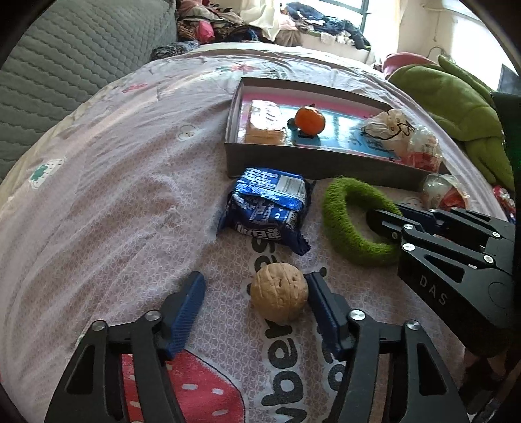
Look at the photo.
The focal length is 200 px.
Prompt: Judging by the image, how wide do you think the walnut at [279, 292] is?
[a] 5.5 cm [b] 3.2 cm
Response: b

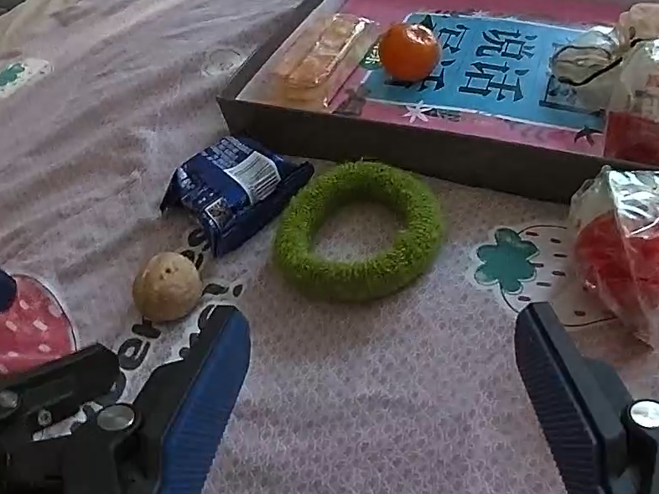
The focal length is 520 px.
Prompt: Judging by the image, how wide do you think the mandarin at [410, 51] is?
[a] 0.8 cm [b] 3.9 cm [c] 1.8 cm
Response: b

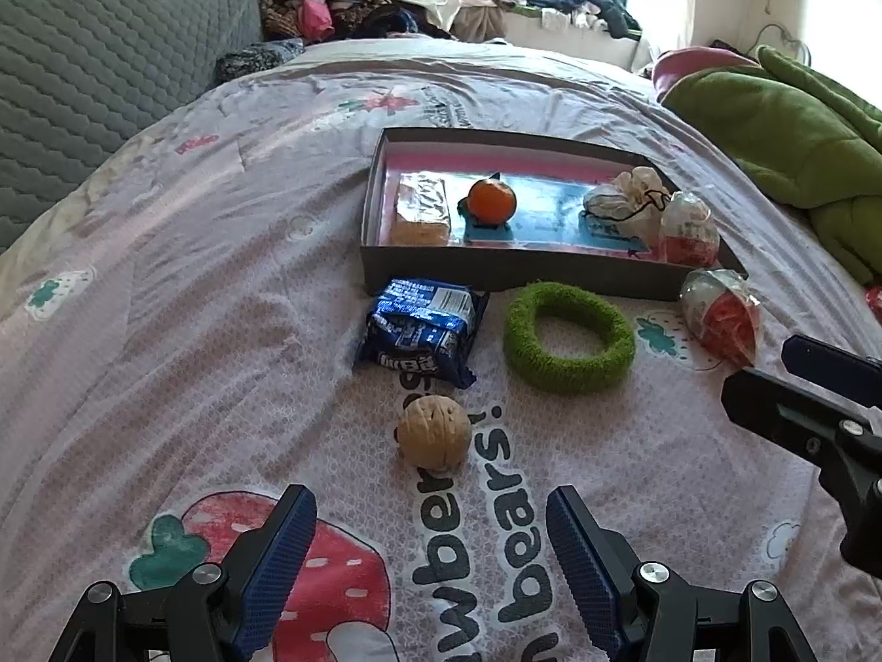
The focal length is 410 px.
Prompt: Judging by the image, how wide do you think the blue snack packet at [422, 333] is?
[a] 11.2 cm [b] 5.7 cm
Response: b

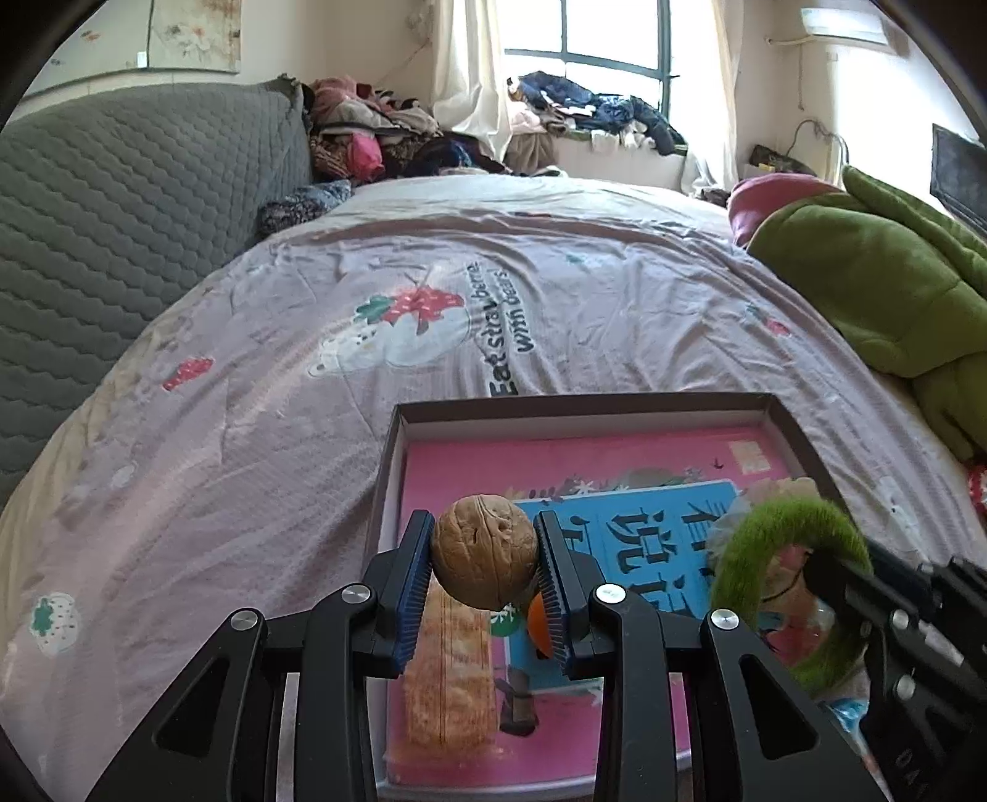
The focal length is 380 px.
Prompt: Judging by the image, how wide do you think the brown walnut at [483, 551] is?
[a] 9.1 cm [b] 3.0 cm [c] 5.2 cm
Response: b

